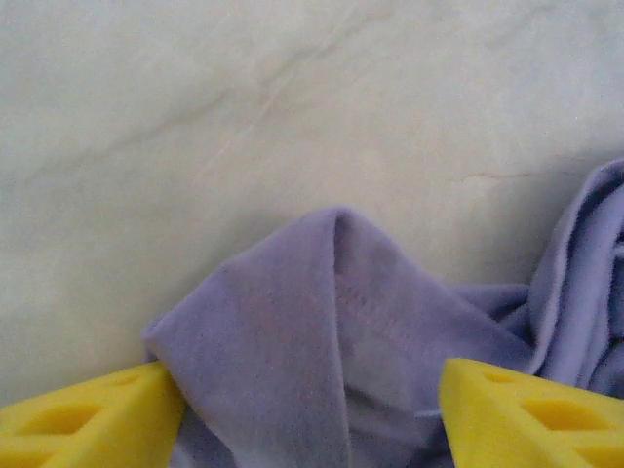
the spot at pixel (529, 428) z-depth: 6 cm.
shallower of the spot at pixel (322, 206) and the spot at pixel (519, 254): The spot at pixel (322, 206).
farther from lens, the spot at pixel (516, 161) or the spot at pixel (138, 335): The spot at pixel (516, 161).
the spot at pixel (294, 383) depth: 9 cm.
